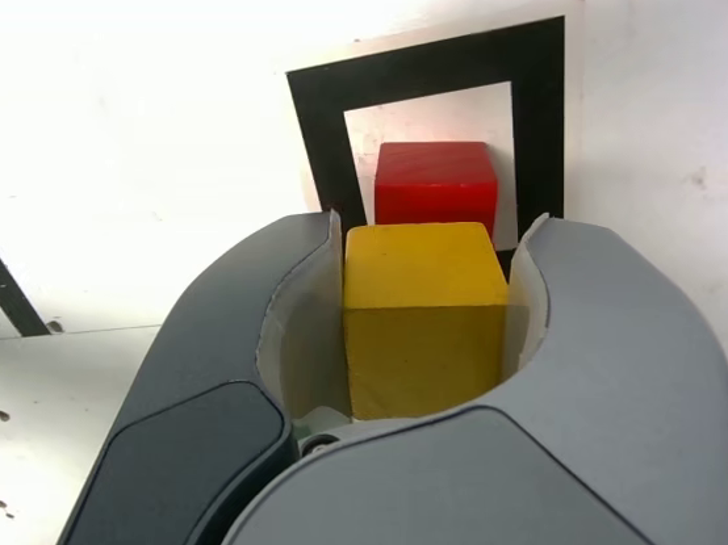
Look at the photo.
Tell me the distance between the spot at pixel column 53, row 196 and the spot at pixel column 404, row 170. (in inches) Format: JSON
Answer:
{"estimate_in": 6.4}
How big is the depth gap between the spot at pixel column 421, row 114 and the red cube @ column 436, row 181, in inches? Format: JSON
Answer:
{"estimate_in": 1.0}
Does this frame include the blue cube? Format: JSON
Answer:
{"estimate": false}
